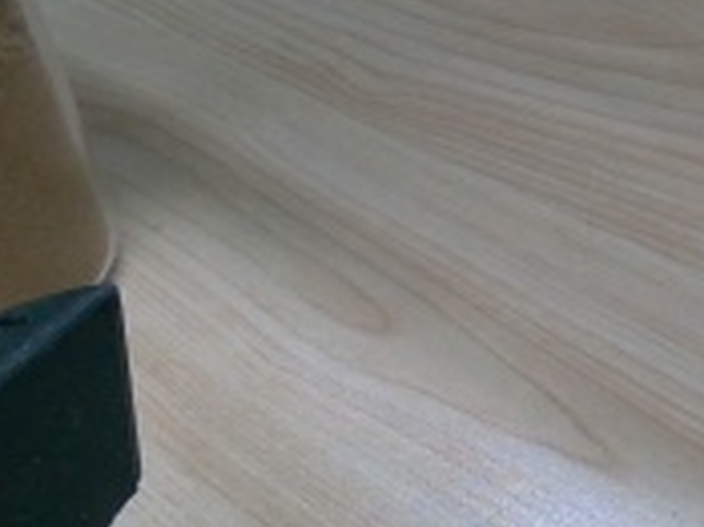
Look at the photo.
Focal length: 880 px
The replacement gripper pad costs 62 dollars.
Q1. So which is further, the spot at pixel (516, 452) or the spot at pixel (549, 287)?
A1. spot at pixel (549, 287)

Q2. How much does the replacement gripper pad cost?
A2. 62 dollars

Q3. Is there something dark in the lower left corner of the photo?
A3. Yes, a dark, angular piece is in the lower left corner.

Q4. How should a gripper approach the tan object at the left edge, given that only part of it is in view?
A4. Move the camera to see the whole object before closing the gripper on it gently.

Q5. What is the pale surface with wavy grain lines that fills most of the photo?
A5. A wood-grain tabletop

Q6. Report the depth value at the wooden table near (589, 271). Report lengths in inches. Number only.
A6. 6.9

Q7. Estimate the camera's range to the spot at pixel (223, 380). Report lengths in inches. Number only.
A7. 6.6

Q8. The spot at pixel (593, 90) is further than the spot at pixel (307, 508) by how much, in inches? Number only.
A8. 3.0

